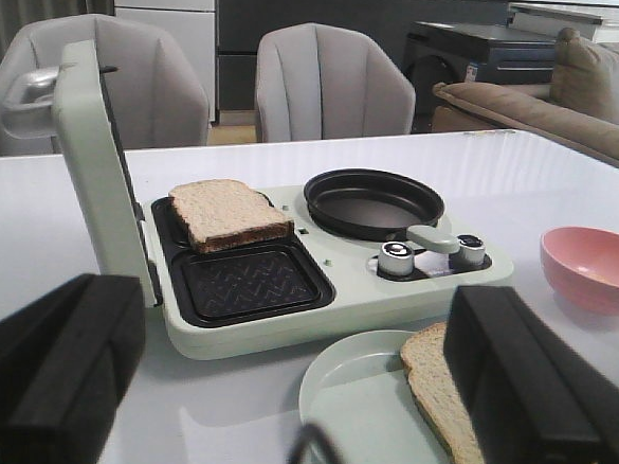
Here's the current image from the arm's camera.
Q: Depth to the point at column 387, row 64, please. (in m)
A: 1.453
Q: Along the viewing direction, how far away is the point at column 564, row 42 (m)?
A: 1.886
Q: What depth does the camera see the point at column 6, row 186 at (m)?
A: 0.730
